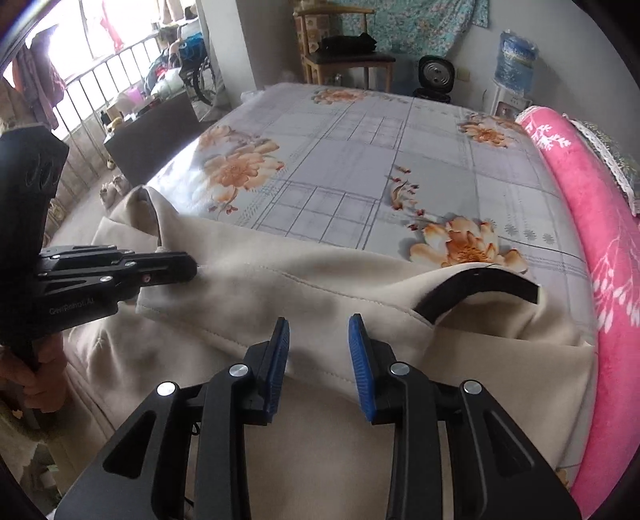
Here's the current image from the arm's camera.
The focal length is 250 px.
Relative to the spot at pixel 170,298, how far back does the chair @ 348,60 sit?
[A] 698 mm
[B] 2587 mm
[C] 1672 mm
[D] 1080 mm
A
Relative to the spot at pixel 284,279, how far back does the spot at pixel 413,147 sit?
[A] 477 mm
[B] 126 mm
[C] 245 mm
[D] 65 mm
B
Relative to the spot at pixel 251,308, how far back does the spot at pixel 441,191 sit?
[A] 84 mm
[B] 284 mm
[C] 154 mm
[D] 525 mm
A
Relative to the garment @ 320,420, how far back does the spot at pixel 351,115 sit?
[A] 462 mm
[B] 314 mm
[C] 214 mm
C
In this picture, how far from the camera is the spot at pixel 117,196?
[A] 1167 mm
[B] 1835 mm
A
